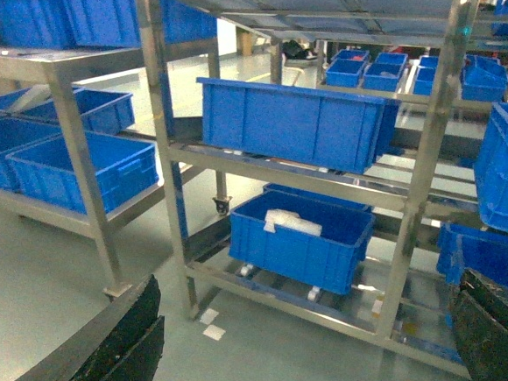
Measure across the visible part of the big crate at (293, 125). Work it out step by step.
Actual size ≈ 16.8 cm
Opposite edges: (289, 158), (299, 87)
Size in pixels = √((299 - 289)² + (158 - 87)²) = 72 px
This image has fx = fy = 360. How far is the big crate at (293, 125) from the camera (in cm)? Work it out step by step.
Distance from the camera = focal length · actual size / size in pixels = 360 · 16.8 / 72 = 84.0 cm
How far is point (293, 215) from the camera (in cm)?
108.3
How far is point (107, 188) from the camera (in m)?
1.175
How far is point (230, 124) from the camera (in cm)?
92.0
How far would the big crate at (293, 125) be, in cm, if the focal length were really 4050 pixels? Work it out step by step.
Distance from the camera = focal length · actual size / size in pixels = 4050 · 16.8 / 72 = 945.0 cm
